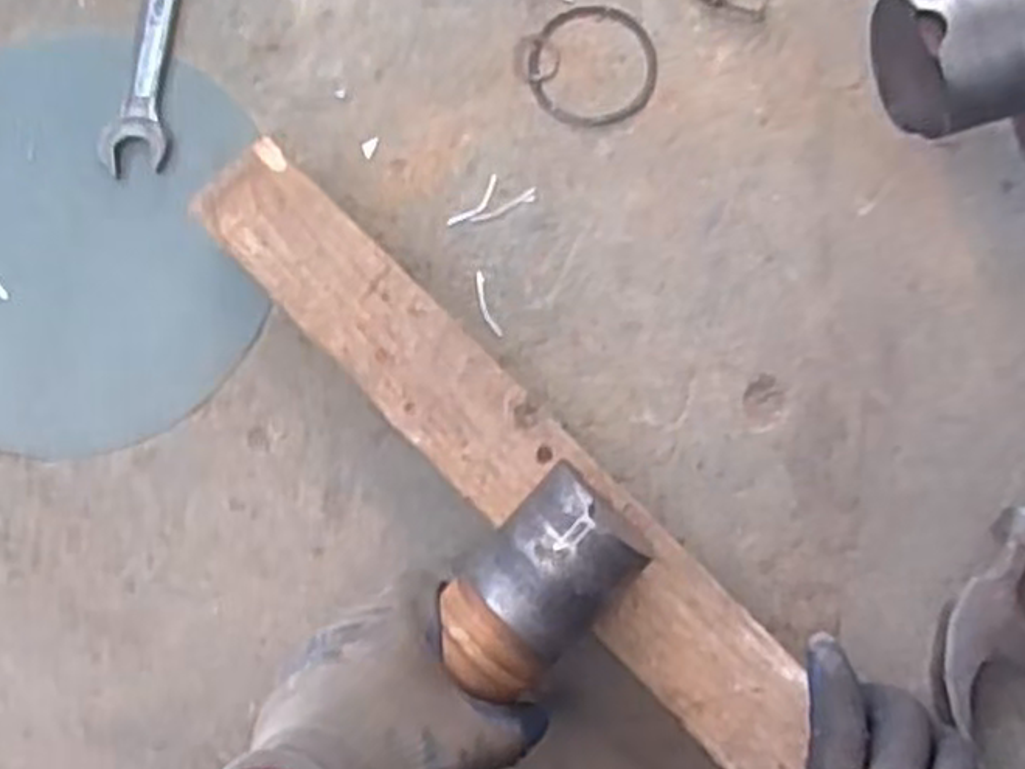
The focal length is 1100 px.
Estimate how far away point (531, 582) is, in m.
0.493
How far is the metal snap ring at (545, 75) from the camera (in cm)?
65.1
